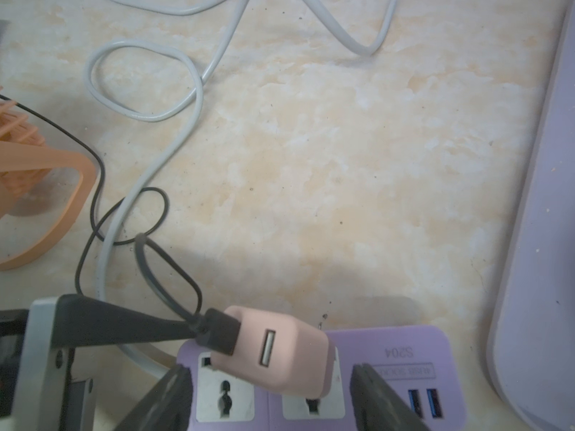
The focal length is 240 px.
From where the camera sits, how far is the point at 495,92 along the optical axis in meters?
0.23

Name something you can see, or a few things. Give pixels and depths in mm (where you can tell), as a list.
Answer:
- black cord (94, 208)
- pink adapter (285, 355): 91 mm

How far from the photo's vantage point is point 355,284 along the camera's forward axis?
175mm

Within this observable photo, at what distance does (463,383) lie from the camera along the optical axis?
0.502ft

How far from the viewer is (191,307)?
0.17m

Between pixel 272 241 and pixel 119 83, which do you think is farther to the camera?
pixel 119 83

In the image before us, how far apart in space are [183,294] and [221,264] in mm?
35

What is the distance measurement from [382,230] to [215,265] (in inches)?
5.13

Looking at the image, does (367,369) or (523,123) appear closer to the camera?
(367,369)

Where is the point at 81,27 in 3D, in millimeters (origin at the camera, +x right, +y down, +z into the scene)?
(-256, -217, 291)

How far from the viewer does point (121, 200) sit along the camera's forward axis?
205 millimetres

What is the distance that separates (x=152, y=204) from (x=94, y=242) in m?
0.06

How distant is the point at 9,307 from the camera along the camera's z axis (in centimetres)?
17.5

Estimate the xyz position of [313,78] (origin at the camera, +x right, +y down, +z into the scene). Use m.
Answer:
(0.024, -0.125, 0.244)

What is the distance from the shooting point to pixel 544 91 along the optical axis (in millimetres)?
226

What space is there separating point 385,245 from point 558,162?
14.6cm

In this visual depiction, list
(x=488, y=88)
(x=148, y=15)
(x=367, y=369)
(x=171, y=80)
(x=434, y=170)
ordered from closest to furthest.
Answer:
(x=367, y=369) → (x=434, y=170) → (x=488, y=88) → (x=171, y=80) → (x=148, y=15)

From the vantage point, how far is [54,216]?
0.659ft
